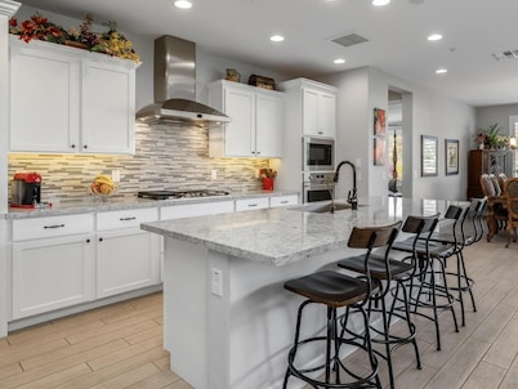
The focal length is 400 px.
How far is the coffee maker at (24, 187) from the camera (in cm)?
327.0
